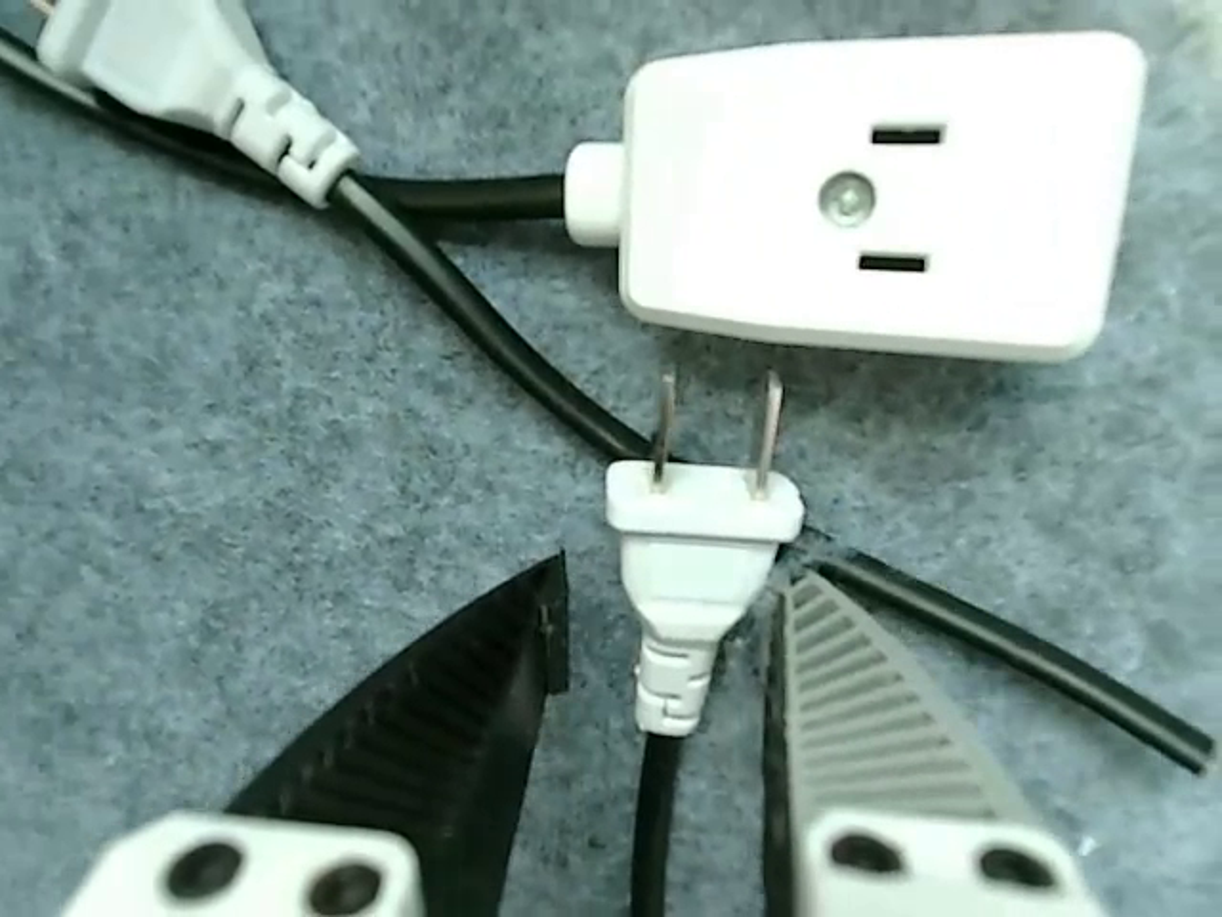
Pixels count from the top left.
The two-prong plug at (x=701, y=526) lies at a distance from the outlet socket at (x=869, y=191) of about 50 mm.
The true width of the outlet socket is 36 mm.
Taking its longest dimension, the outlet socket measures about 68 mm.
